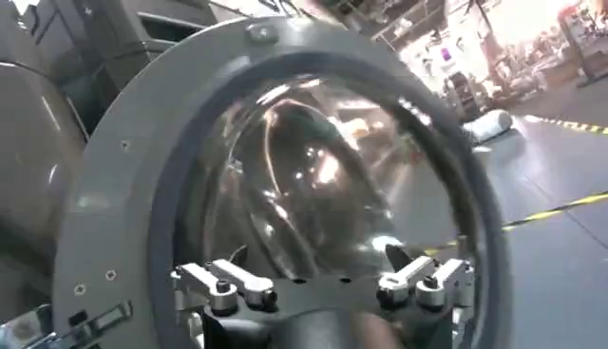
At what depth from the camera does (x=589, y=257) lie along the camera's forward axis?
957mm

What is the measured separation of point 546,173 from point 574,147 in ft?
1.215

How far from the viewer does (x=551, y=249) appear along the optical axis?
1073 millimetres

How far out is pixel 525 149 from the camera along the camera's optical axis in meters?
2.336

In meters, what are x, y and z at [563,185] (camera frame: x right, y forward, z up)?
(1.244, 1.477, -0.050)

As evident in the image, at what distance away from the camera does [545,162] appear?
1869mm

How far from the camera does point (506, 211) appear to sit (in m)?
1.507

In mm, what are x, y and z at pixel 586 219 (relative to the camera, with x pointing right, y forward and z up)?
(1034, 1132, -163)

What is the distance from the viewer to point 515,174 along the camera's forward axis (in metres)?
1.938

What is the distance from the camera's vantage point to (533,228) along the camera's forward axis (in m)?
1.256

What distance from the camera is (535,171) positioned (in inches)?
71.86

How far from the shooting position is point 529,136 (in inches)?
103.58

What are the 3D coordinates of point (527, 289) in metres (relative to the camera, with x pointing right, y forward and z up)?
(0.697, 0.959, -0.355)
